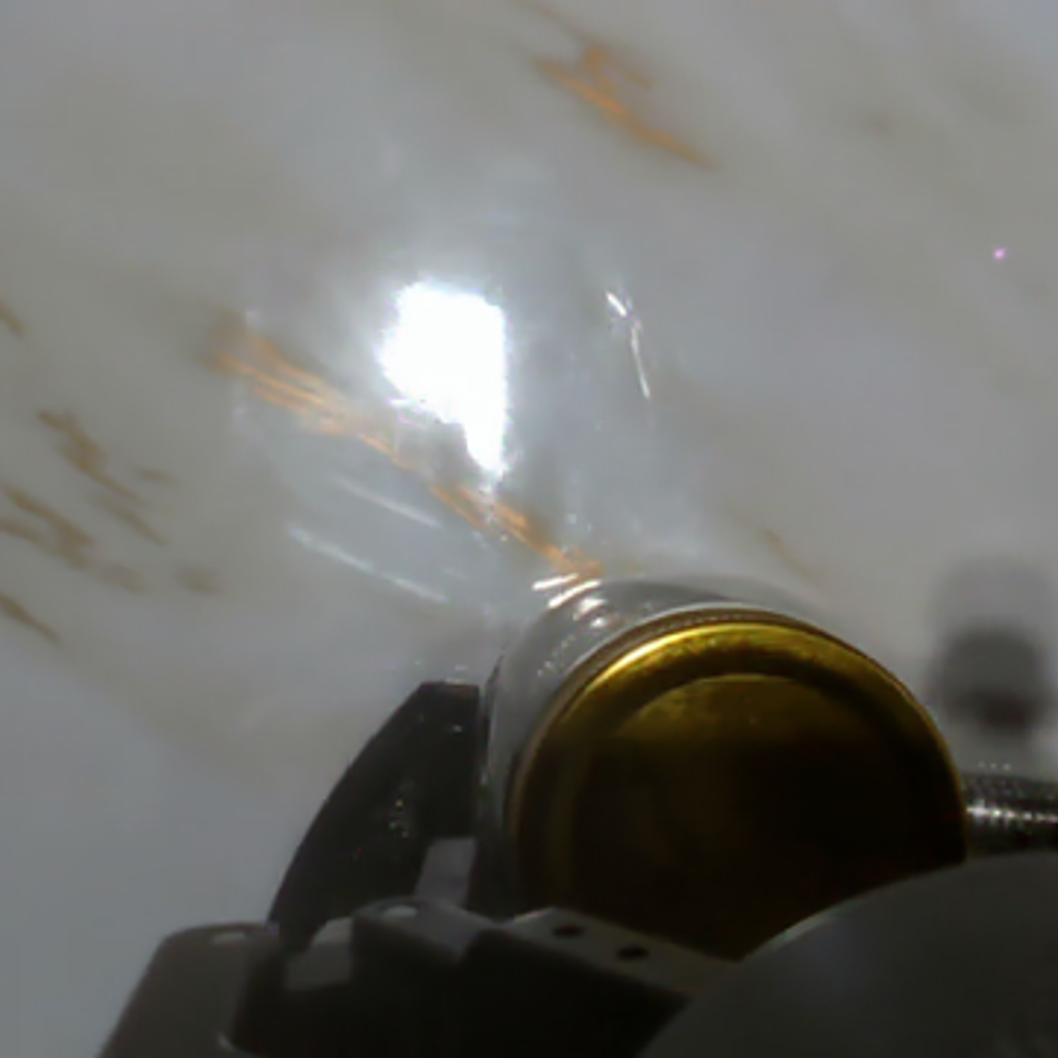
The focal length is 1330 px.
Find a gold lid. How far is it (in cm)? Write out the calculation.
Location: (739, 777)
Edges: (518, 867), (908, 696)
Size in pixels = sqrt((908 - 518)**2 + (867 - 696)**2) = 426 px
True size ~ 6.5 cm
Depth = focal length * true size / size in pixels = 1330 * 6.5 / 426 = 20.3 cm
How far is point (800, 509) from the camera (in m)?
0.295
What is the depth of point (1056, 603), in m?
0.298
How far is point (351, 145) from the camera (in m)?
0.292
